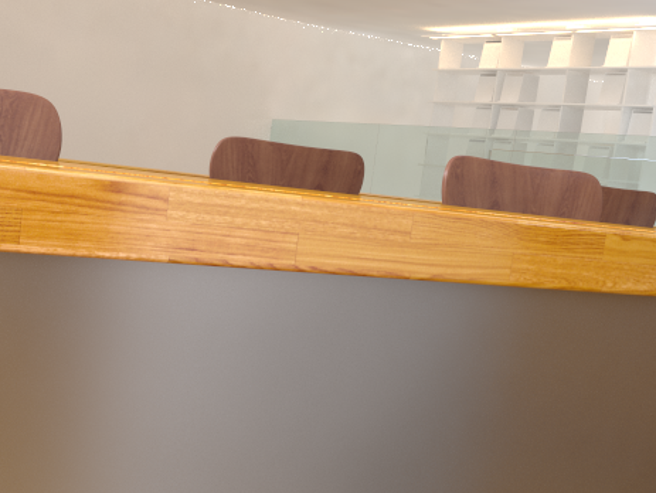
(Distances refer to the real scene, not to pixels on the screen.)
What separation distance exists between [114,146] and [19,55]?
1.36 metres

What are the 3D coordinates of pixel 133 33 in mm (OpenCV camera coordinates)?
(-1970, -2155, 12828)

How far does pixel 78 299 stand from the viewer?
740 mm

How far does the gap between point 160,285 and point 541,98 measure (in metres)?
16.0

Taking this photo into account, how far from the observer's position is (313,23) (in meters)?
14.0

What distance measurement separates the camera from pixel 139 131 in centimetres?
1299

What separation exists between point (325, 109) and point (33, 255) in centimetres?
1376

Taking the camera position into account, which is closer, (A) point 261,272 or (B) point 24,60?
(A) point 261,272

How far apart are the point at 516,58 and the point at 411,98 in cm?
229

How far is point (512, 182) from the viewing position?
89.7 inches

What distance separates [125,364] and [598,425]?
441 millimetres

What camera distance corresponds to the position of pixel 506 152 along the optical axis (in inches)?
172

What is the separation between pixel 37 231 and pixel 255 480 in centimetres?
24

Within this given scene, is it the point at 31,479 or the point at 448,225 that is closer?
the point at 31,479

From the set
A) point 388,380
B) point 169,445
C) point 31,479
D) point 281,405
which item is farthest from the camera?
point 388,380

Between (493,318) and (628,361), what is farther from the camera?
(628,361)

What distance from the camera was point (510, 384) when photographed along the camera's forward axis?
38.1 inches

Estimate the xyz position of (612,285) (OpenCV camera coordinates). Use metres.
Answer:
(0.22, 0.03, 1.01)

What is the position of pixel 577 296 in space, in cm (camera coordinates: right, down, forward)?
(19, 4, 100)

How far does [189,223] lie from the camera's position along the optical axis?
77 cm

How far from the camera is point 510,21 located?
12.4 metres

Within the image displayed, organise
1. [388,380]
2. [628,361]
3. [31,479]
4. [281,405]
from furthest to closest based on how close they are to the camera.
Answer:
[628,361] → [388,380] → [281,405] → [31,479]

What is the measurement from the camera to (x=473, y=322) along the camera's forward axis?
3.08 feet
